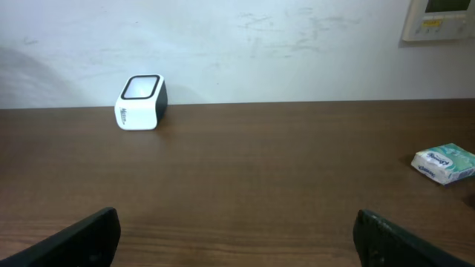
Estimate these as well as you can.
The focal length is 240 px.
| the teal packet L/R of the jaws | Right. |
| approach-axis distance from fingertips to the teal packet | 22.1 cm. |
